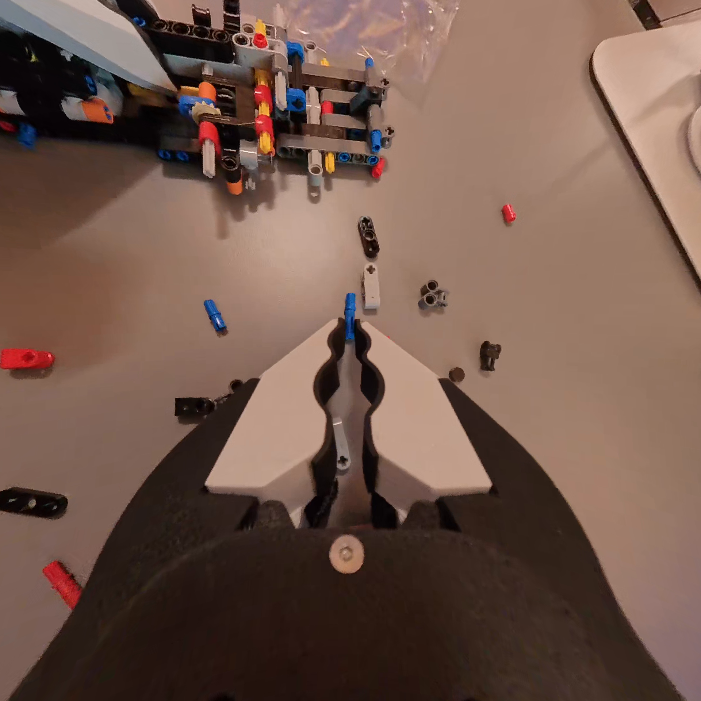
Is the spot at (x=61, y=343) further away from the camera than the spot at (x=685, y=322)?
A: Yes
B: No
B
Determine whether the spot at (x=585, y=185) is positioned at a distance of less than 10 centimetres from the camera.
A: No
B: Yes
A
Give me the depth of the spot at (x=600, y=654).
A: 4.0 centimetres
B: 2.8 centimetres
A
